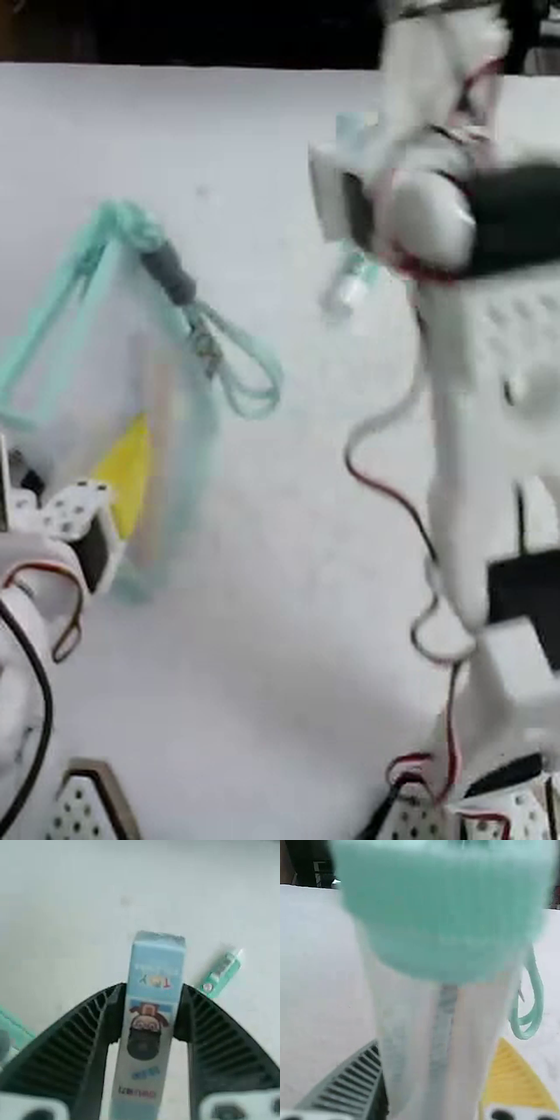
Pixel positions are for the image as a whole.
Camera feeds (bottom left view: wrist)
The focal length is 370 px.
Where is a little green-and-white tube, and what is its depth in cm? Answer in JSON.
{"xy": [218, 973], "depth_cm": 35.5}
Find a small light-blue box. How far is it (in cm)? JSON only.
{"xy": [156, 961], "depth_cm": 12.6}
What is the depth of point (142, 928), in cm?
38.6
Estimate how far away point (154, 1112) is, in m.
0.137
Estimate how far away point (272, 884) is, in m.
0.399
